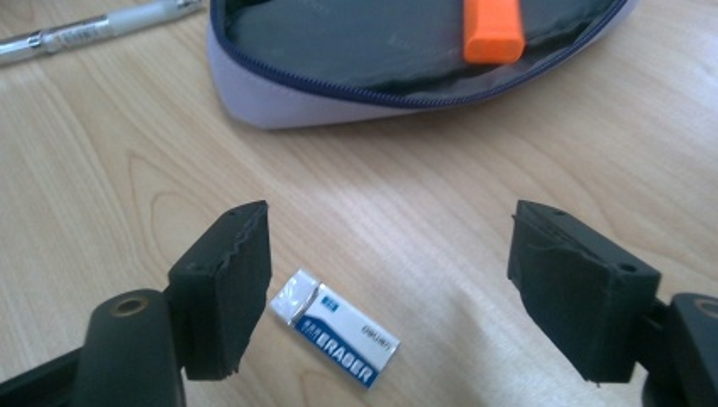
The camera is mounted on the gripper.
Compute the depth of the surface at (x=517, y=29) in camera coordinates.
A) 11 inches
B) 6 inches
B) 6 inches

Camera-to-surface at (x=97, y=126) range?
A) 7 inches
B) 11 inches
A) 7 inches

From the camera, how far is the surface at (x=519, y=345)?
A) 3 inches
B) 5 inches
B) 5 inches

Checking: how far is the surface at (x=468, y=189) from my camera right now?
A) 28 inches
B) 13 inches
C) 6 inches
D) 3 inches
C) 6 inches

Give me the range from the camera to the surface at (x=34, y=229).
A) 11 inches
B) 6 inches
B) 6 inches

The surface at (x=344, y=206) is how far from the camera? No need to be exact.
6 inches

